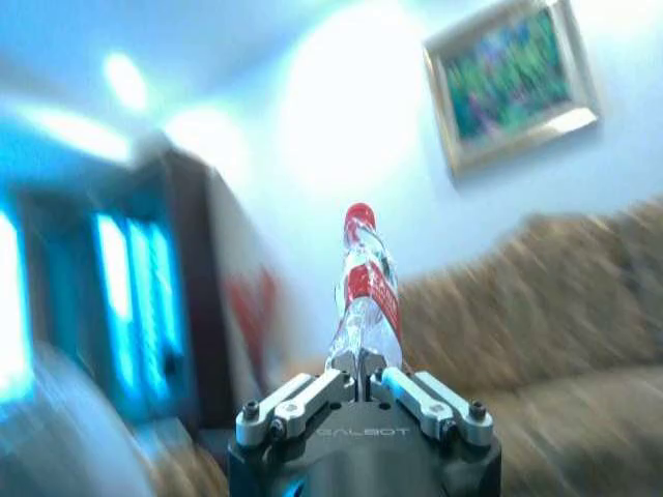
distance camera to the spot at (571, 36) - 1.80 m.
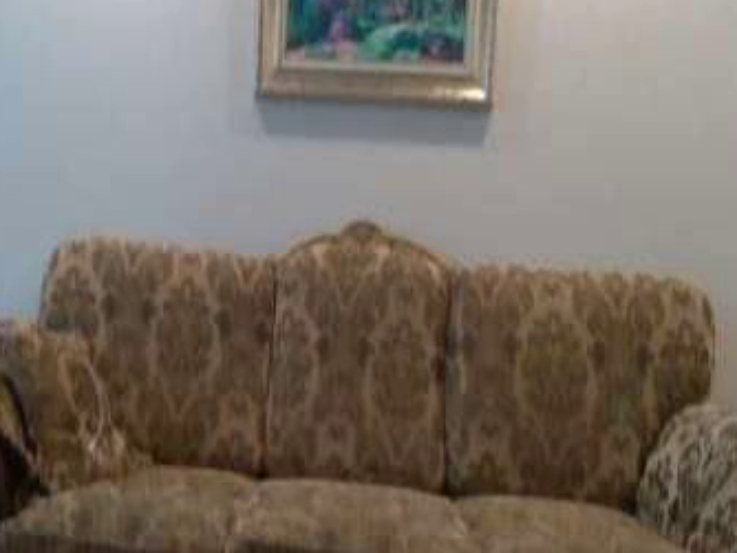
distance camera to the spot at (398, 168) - 2.47 m.
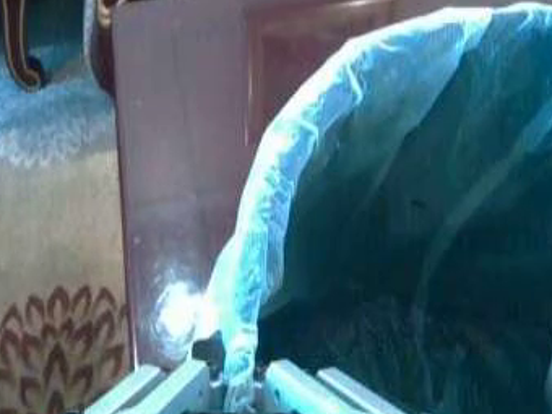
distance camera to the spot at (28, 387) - 1.05 m.
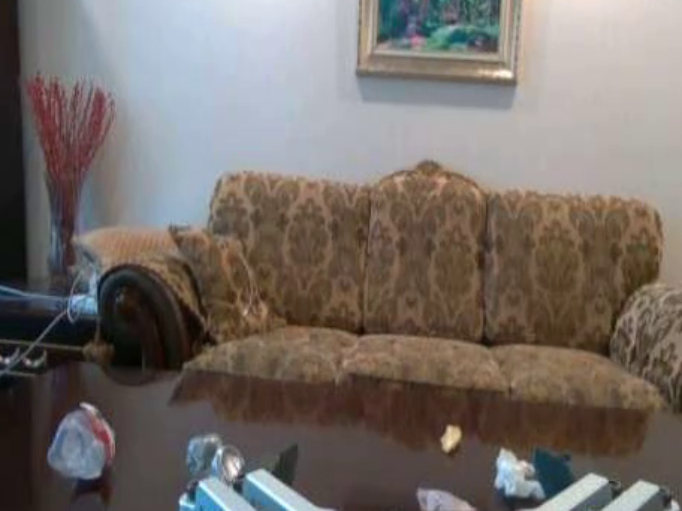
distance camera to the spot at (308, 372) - 1.55 m.
